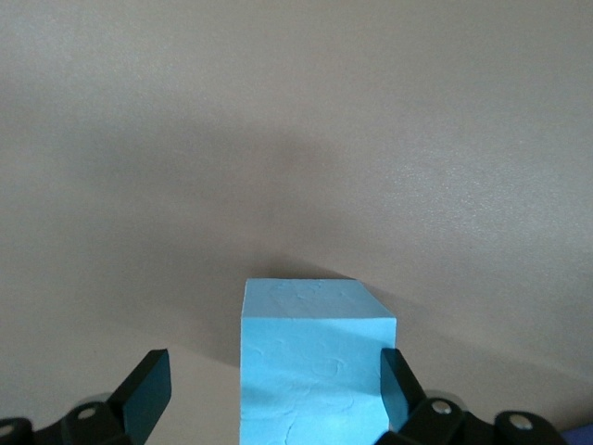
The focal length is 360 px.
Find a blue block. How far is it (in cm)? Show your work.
Location: (316, 334)
Edge pixels: (241, 361), (379, 363)
Apparent size = sqrt((379 - 241)^2 + (363 - 361)^2) = 138 px
Physical size: about 5.5 cm
Distance from the camera = focal length * physical size / apparent size = 360 * 5.5 / 138 = 14.3 cm
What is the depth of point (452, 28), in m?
0.174
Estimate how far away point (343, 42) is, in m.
0.178
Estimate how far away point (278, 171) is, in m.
0.190
